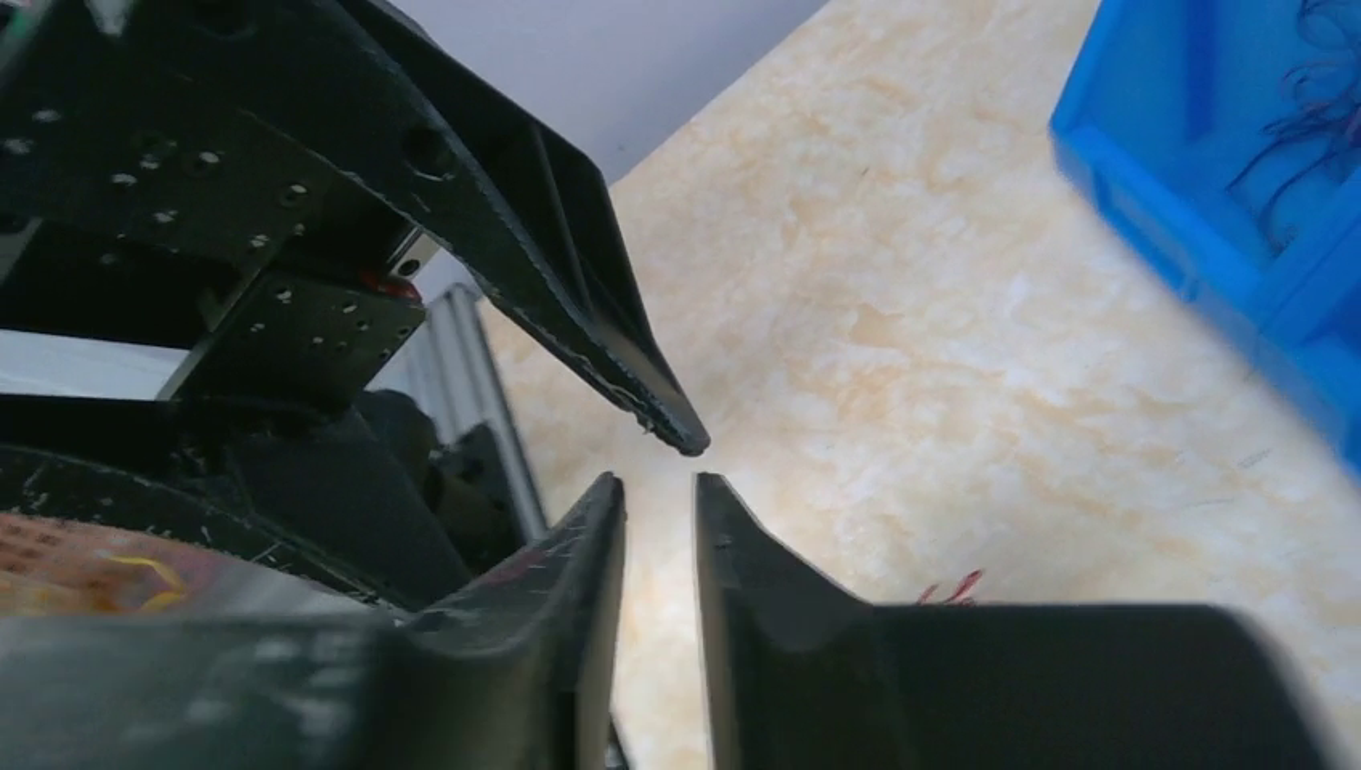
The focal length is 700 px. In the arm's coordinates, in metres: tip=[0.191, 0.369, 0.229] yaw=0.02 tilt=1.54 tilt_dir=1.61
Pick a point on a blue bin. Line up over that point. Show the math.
Blue bin: pixel (1207, 116)
Where the gripper would land: (918, 708)
Error right in the image ≈ 0.208 m
Error up in the image ≈ 0.245 m
Image right, in the arm's axes = (cos(yaw), sin(yaw)) = (cos(0.02), sin(0.02)) = (1.000, 0.020)
Image up, in the arm's axes = (-sin(yaw), cos(yaw)) = (-0.020, 1.000)
Move = error right × image right + error up × image up = 0.208 × (1.000, 0.020) + 0.245 × (-0.020, 1.000) = (0.203, 0.249) m
New position = tip + move = (0.191, 0.369) + (0.203, 0.249) = (0.394, 0.618) m
Distance to move = √(0.203² + 0.249²) = 0.321 m
Lined up to begin with (within 0.02 m)? 0.321 ≥ 0.02, so no
